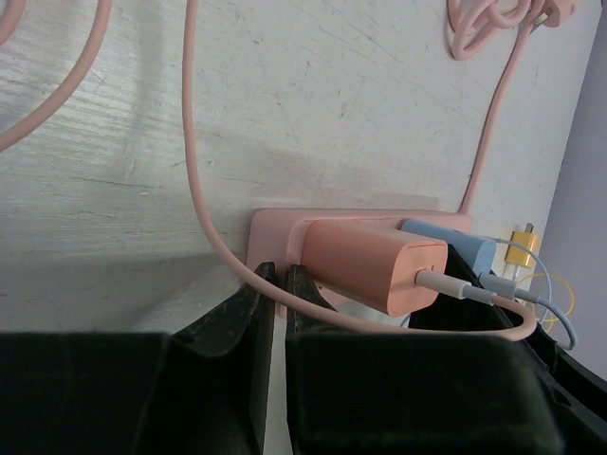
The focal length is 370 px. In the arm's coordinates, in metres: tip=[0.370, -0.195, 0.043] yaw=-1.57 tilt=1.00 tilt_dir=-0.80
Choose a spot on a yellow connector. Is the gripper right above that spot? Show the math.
Yellow connector: at (525, 237)
Going straight down, the gripper lands at: (283, 272)
Error right in the picture: about 0.438 m
Error up in the picture: about -0.077 m (as if seen from straight overhead; perspective puts the point's pixel above the landing spot)
Picture right, in the arm's axes = (cos(yaw), sin(yaw)) = (cos(-1.57), sin(-1.57)) = (0.001, -1.000)
Picture up, in the arm's axes = (-sin(yaw), cos(yaw)) = (1.000, 0.001)
Move = error right * picture right + error up * picture up = 0.438 * (0.001, -1.000) + (-0.077) * (1.000, 0.001) = (-0.077, -0.438) m
Goal = tip + move = (0.370, -0.195) + (-0.077, -0.438) = (0.293, -0.633) m
Distance to move = sqrt((-0.077)^2 + (-0.438)^2) = 0.445 m
Lined up (within 0.02 m)? 0.445 >= 0.02, so no
